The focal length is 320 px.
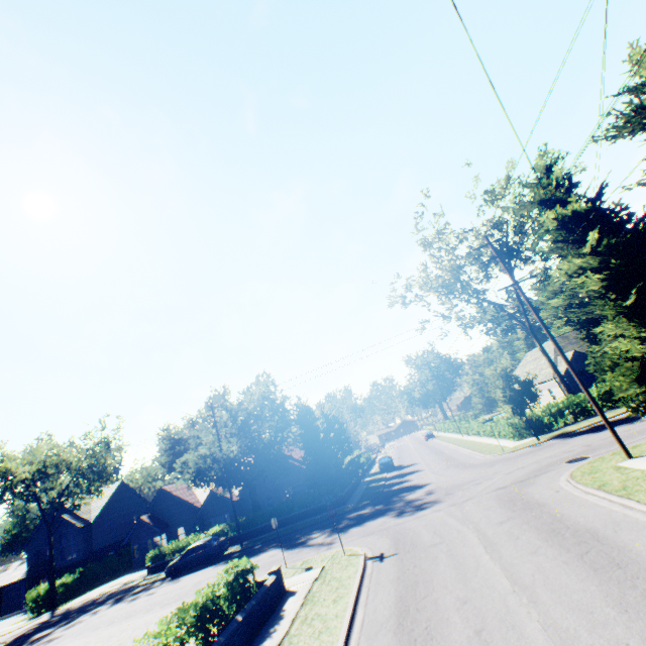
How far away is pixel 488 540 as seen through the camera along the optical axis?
1092 centimetres

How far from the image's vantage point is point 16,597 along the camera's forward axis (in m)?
41.8

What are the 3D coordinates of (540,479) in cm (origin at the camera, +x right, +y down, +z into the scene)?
(1012, 730, 1503)

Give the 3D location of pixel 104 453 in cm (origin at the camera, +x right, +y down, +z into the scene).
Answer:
(-2932, 1754, 4334)

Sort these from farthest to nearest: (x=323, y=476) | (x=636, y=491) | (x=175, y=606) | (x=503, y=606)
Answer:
(x=323, y=476)
(x=175, y=606)
(x=636, y=491)
(x=503, y=606)

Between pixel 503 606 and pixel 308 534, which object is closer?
pixel 503 606

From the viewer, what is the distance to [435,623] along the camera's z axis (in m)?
7.66

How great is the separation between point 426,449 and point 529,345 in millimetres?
46247

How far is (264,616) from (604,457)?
15557mm

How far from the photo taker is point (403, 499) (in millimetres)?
21750

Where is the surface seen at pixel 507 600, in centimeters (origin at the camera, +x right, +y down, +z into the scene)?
(428, 644, 751)

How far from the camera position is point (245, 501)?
3922 cm

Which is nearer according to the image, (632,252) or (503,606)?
(503,606)

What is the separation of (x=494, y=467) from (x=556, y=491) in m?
8.49

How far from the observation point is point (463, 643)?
6.67 metres

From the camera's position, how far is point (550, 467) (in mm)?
16297

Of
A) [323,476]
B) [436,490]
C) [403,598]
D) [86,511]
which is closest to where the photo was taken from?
[403,598]

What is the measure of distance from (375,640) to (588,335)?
26.6 meters

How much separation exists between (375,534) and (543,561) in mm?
9426

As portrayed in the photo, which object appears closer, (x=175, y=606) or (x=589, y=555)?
(x=589, y=555)

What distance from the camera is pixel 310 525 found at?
973 inches

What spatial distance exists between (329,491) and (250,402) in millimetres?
11521

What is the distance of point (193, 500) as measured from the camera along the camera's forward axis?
4084cm
